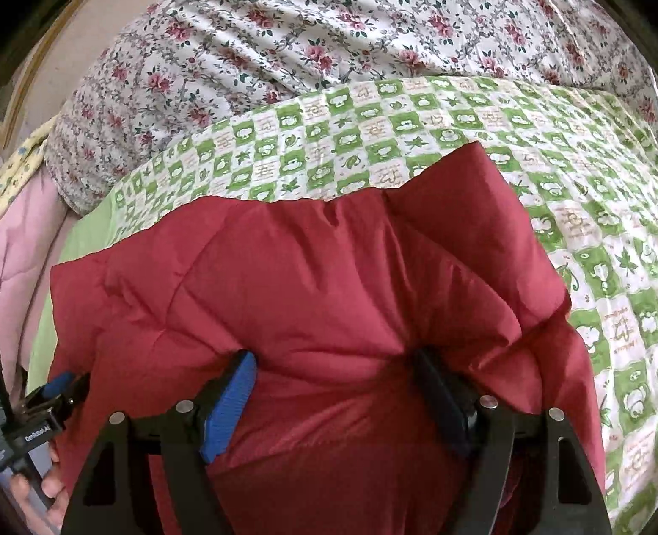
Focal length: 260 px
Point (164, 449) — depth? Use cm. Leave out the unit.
4.6

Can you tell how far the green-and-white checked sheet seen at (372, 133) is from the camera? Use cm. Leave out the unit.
29.9

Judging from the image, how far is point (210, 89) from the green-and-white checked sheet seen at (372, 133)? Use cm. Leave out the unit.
29.1

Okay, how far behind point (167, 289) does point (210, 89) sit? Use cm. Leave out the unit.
21.4

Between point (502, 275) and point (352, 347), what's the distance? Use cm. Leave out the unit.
6.8

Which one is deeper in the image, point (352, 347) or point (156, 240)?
point (156, 240)

